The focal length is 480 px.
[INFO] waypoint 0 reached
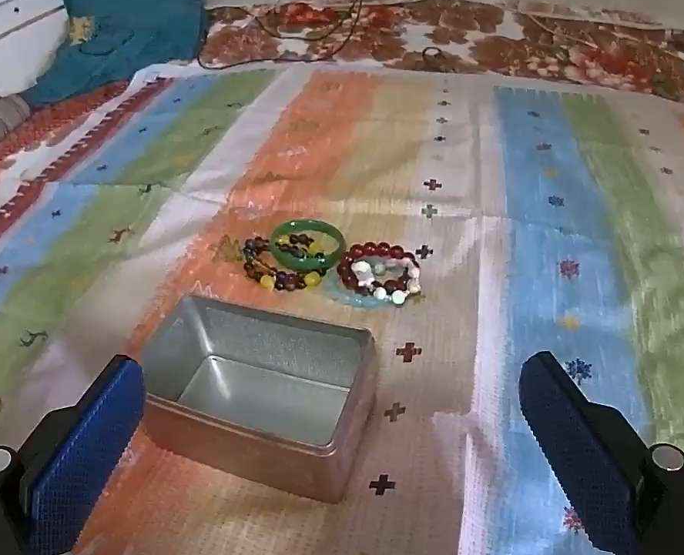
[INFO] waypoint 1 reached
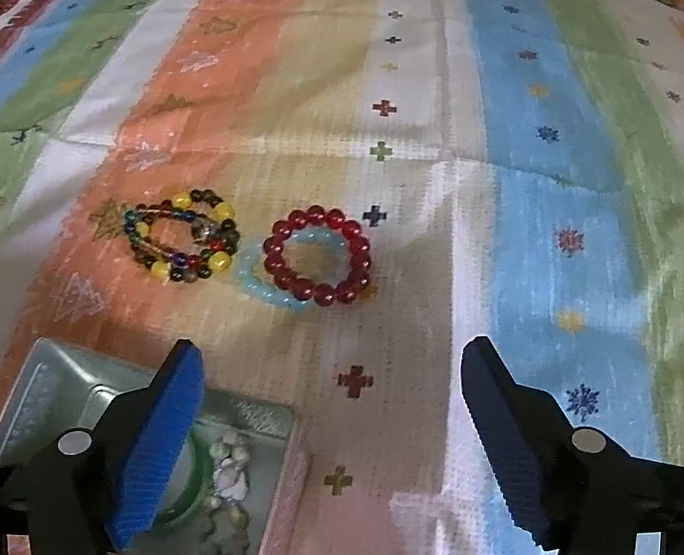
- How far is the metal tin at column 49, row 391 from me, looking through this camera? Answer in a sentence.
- It's about 20.9 cm away.
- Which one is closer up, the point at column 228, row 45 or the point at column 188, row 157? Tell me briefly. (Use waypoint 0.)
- The point at column 188, row 157, it seems.
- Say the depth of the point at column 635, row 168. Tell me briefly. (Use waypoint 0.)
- Looks like 52.8 cm.
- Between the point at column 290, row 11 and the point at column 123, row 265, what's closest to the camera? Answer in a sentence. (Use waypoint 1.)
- The point at column 123, row 265 is the nearer one.
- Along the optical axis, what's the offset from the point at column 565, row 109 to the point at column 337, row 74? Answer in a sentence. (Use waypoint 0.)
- The point at column 337, row 74 is 12.1 cm farther back.
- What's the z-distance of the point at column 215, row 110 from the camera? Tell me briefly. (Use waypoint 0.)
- 70.0 cm from the camera.
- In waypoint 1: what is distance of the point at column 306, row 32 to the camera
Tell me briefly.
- Looks like 43.8 cm.
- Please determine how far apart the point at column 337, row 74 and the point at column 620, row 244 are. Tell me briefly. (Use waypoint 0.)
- Best guess: 56.3 cm.
